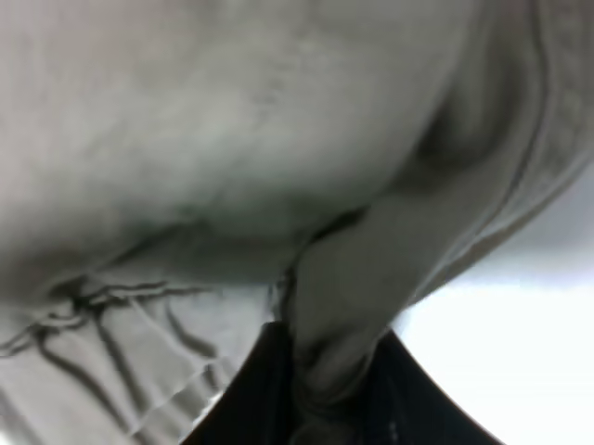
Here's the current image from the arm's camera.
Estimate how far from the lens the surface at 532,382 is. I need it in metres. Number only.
0.14
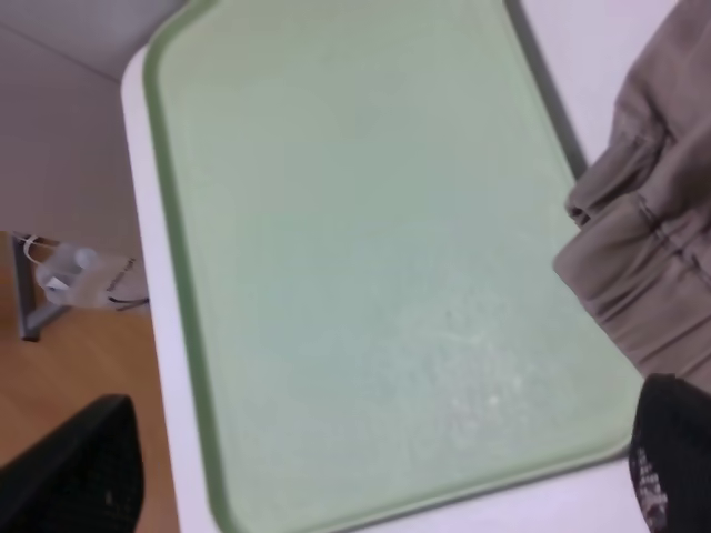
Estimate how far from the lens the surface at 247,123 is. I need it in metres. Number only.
0.46
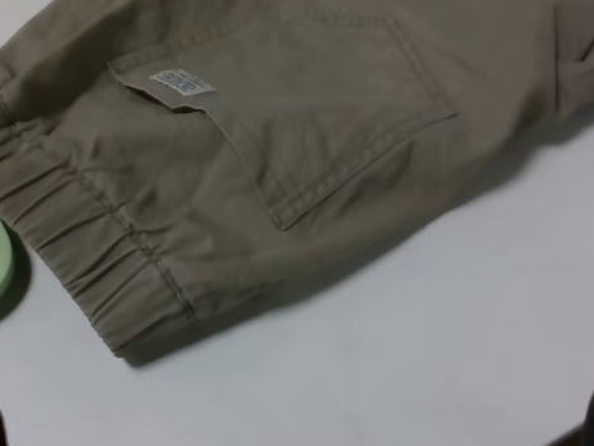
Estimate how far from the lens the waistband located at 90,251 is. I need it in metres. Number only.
0.35
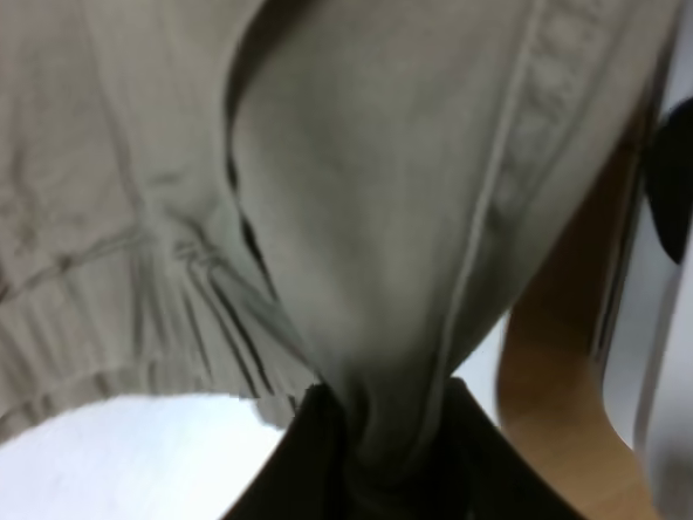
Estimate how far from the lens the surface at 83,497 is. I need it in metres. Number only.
0.31
